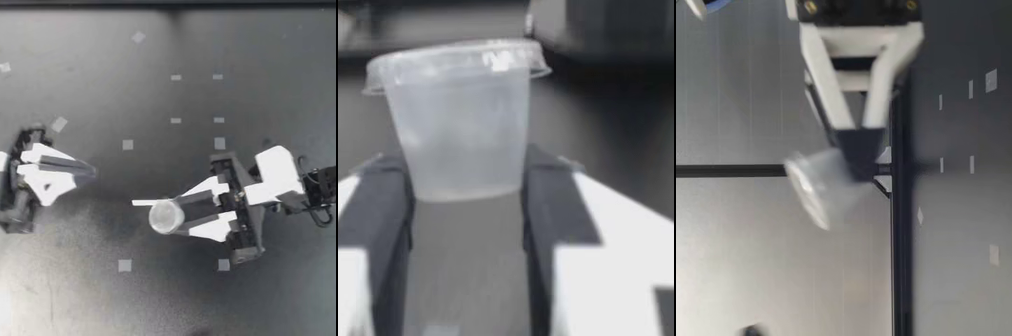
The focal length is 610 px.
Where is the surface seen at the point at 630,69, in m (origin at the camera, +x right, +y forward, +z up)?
(0.108, 0.538, 0.086)

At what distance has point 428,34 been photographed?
0.674 meters

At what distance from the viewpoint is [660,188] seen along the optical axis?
1.308 feet

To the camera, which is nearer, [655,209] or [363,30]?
[655,209]

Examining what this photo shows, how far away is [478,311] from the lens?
1.062 ft

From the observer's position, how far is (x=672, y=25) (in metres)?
0.532

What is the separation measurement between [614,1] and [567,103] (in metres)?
0.103

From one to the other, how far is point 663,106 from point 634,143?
0.195ft

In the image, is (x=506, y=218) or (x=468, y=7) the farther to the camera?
(x=468, y=7)

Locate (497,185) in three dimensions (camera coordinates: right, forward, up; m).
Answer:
(-0.002, 0.111, -0.003)

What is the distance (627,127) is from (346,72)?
0.296 meters

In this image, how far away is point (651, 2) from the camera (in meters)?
0.521

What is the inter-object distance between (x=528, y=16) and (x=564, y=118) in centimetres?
18.2

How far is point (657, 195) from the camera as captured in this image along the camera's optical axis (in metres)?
0.393

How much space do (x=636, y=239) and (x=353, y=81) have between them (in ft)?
1.774

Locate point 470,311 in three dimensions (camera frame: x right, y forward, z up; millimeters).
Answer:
(-19, 324, -77)

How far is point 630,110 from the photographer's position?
0.486 metres

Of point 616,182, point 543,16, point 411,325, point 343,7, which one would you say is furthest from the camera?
point 343,7

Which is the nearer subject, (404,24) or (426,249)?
(426,249)

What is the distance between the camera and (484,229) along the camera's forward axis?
0.380 metres

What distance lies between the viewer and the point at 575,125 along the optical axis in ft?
1.555

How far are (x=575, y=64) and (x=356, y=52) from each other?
0.229m

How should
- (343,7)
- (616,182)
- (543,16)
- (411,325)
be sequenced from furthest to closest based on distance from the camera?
(343,7), (543,16), (616,182), (411,325)
